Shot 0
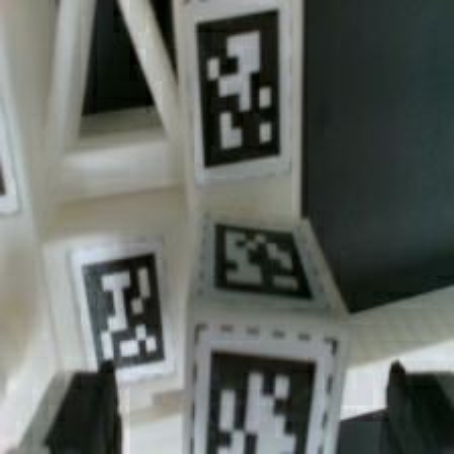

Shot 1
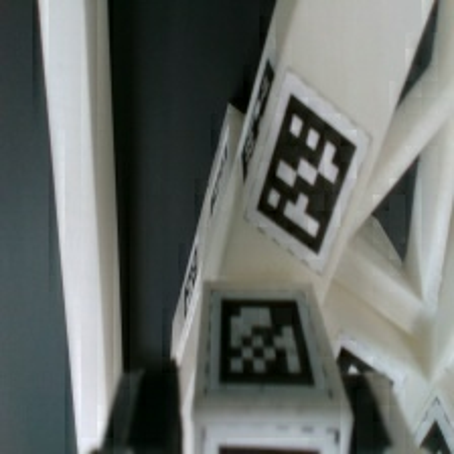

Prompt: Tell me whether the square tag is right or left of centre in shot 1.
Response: right

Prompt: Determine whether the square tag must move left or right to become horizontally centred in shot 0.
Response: right

